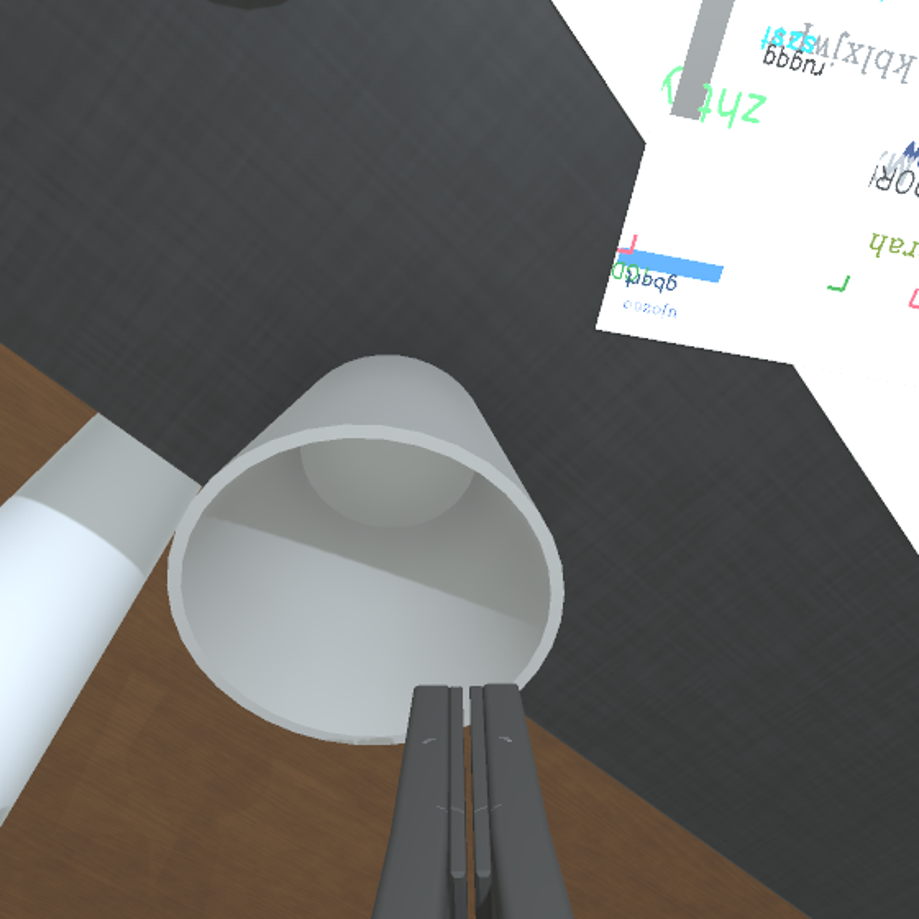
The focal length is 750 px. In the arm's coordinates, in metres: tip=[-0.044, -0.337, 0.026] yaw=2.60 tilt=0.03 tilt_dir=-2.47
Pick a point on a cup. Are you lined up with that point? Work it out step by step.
Cup: at (365, 558)
Spot straight below the gripper: (455, 421)
Offset right in the picture ≈ -0.029 m
Offset up in the picture ≈ -0.039 m
Picture right, in the arm's axes = (cos(yaw), sin(yaw)) = (cos(2.60), sin(2.60)) = (-0.857, 0.516)
Picture up, in the arm's axes = (-sin(yaw), cos(yaw)) = (-0.516, -0.857)
Move = offset right * picture right + offset up * picture up = -0.029 * (-0.857, 0.516) + (-0.039) * (-0.516, -0.857) = (0.045, 0.018) m
Target = tip + move = (-0.044, -0.337) + (0.045, 0.018) = (0.001, -0.319) m
Distance to move = sqrt(0.045^2 + 0.018^2) = 0.048 m
Lined up (within 0.02 m)? 0.048 >= 0.02, so no
